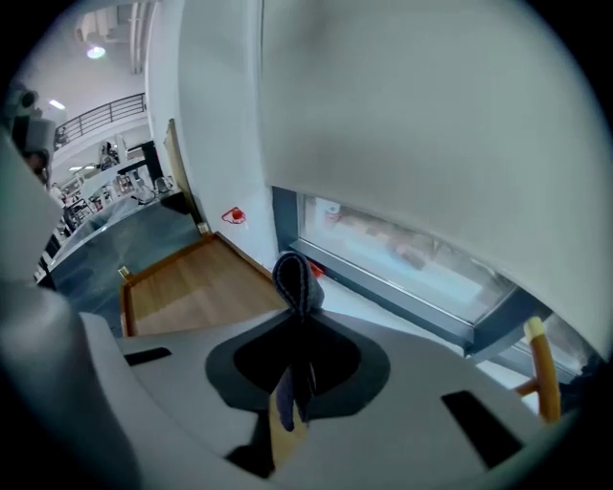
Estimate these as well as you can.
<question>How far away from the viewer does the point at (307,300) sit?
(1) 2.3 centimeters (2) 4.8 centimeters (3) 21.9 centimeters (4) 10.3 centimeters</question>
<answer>(4)</answer>
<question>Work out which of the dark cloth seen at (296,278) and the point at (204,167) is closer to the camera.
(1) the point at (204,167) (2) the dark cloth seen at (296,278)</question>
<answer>(2)</answer>
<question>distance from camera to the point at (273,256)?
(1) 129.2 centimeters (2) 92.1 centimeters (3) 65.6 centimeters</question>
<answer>(3)</answer>
